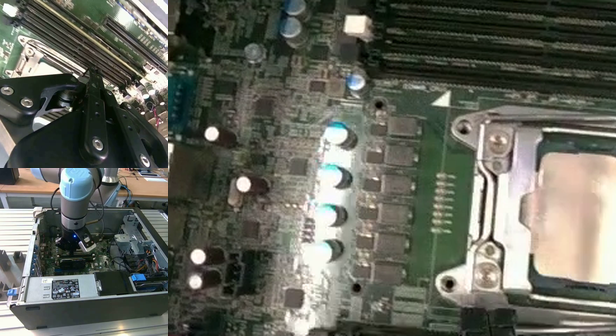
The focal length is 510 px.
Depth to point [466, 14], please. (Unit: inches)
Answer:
approx. 7.2 in
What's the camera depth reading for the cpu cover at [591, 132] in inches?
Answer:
approx. 6.8 in
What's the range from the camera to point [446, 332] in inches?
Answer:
approx. 6.8 in
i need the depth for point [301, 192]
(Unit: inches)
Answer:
approx. 7.4 in
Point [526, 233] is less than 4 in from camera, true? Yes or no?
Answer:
no
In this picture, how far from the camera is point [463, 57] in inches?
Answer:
approx. 7.2 in
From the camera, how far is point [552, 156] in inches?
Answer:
approx. 6.7 in
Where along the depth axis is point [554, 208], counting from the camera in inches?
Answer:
approx. 6.6 in
